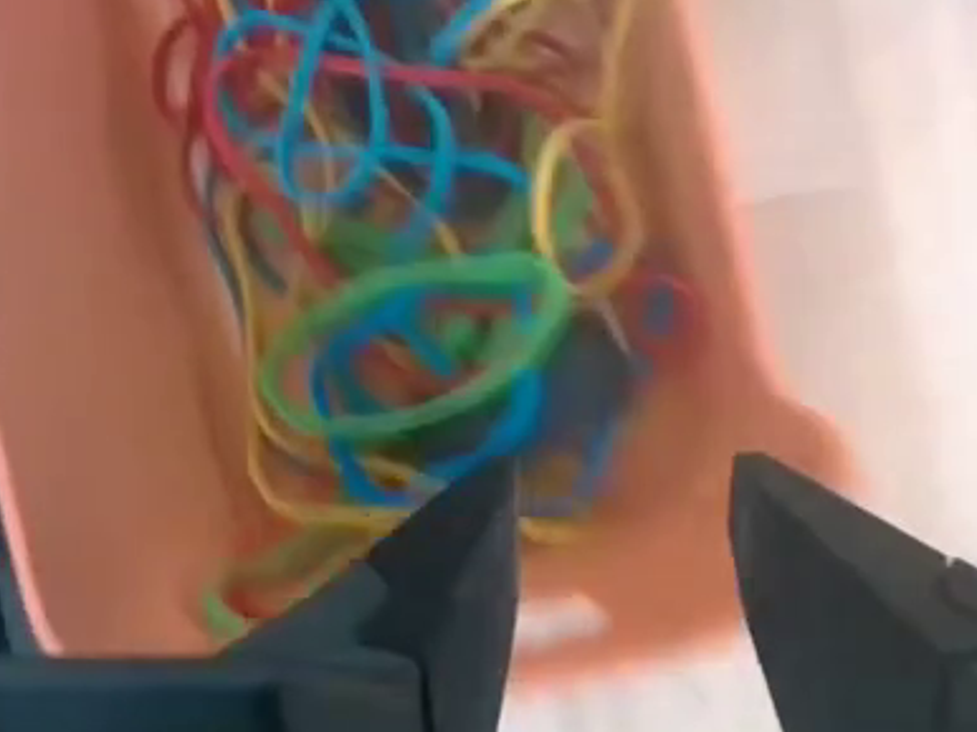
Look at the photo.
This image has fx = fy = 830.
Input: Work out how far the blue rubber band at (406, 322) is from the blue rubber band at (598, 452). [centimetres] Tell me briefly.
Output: That's roughly 5.5 centimeters.
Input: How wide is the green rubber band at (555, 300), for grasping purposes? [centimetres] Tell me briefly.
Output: Just about 3.8 centimeters.
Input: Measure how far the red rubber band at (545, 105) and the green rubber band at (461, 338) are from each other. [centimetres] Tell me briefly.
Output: Estimated: 6.0 centimeters.
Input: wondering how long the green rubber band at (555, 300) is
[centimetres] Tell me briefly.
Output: Somewhere around 8.1 centimeters.
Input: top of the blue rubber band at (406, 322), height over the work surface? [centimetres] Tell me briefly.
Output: It reaches 2.4 centimeters.
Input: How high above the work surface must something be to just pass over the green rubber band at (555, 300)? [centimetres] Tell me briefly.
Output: It reaches 2.9 centimeters.
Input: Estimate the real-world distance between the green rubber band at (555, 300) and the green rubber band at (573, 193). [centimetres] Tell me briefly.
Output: The distance is about 2.7 centimeters.
